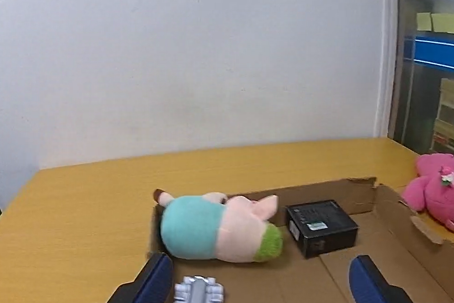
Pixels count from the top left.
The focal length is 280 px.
Suppose the image is mirrored so that its top and bottom trade places. Is the pink plush then on the right or left side?
Right
If the left and right halves of the photo were swapped, would the pink plush end up in the right half?
No
Would taping a card over the left half of the image leave the small black box at (320, 227) mostly uncovered?
Yes
